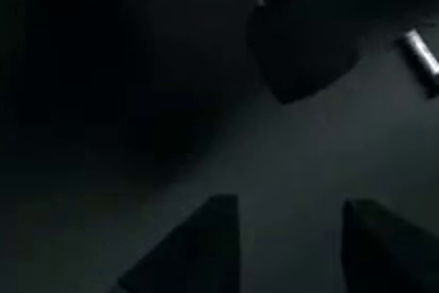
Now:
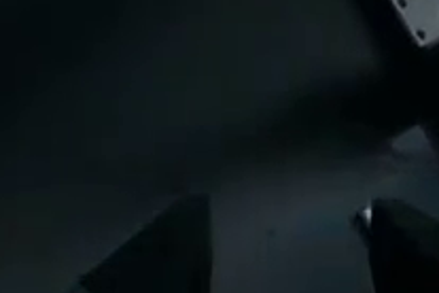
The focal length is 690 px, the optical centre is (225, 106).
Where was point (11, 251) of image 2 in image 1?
[28, 36]
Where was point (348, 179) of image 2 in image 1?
[389, 3]
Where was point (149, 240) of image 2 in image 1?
on the gripper
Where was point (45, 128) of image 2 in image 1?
out of view
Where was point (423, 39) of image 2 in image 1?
out of view
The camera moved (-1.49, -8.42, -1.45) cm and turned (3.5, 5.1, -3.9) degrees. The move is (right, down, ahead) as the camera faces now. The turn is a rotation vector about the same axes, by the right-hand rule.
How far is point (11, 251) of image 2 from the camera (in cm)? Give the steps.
Same point in image 1: (28, 36)
Lens distortion: small
With the camera's turn undone = (28, 36) rotated by (-3.5, -5.1, 3.9) degrees = (-35, 61)
Shift in y = 61 - 251 = -190 px
Pixels from centre = 61 - 106 = -45 px
Depth = (focal length · move down - pixels from centre · move ahead) / shift = (690 · (-8.42) - (-45) · (-1.45)) / (-190) = (-5809.8 - 65.25) / (-190) = -5875.05 / (-190) = 30.9 cm
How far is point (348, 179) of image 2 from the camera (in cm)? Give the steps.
Same point in image 1: (389, 3)
Lens distortion: small
With the camera's turn undone = (389, 3) rotated by (-3.5, -5.1, 3.9) degrees = (329, 56)
Shift in y = 56 - 179 = -123 px
Pixels from centre = 56 - 106 = -50 px
Depth = (focal length · move down - pixels from centre · move ahead) / shift = (690 · (-8.42) - (-50) · (-1.45)) / (-123) = (-5809.8 - 72.5) / (-123) = -5882.3 / (-123) = 47.8 cm
